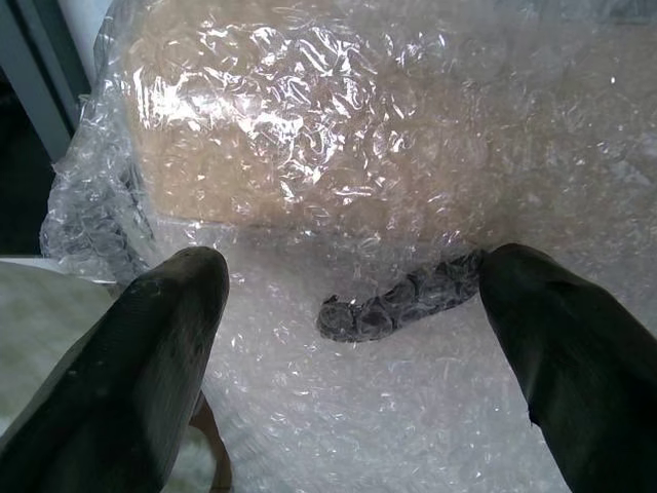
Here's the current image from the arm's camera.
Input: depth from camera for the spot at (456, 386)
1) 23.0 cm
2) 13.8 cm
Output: 2
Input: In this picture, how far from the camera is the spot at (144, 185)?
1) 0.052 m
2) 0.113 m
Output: 2
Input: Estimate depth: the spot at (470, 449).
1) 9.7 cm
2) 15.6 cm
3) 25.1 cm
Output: 2
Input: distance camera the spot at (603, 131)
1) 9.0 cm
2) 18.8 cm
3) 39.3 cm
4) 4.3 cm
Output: 1
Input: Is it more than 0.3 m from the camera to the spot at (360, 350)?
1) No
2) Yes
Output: 1
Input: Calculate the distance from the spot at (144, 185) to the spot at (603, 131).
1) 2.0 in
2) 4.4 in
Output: 2
